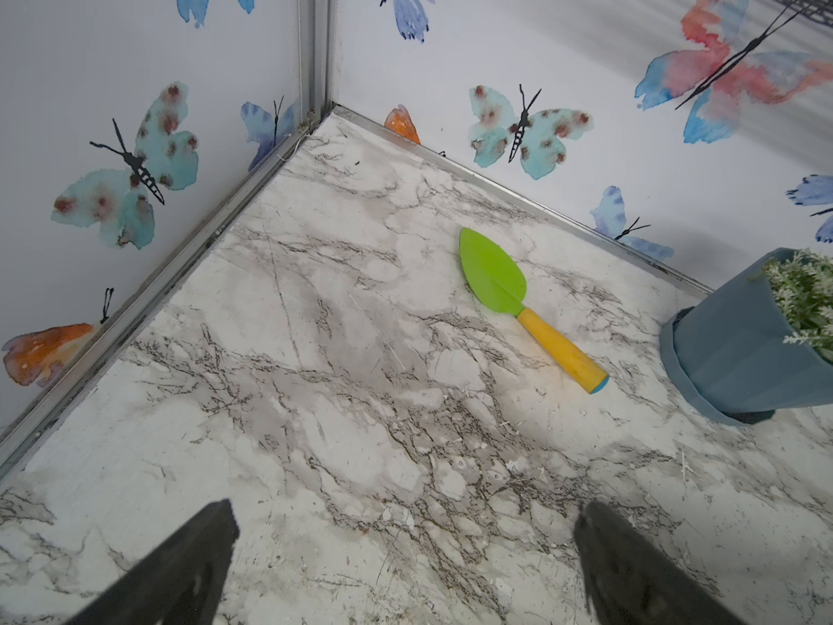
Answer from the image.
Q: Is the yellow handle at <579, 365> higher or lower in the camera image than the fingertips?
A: higher
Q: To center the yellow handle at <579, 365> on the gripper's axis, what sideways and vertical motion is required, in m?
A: right 0.176 m and down 0.105 m
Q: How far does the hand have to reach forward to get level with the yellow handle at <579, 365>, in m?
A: approximately 0.223 m
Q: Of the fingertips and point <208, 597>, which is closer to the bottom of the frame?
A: point <208, 597>
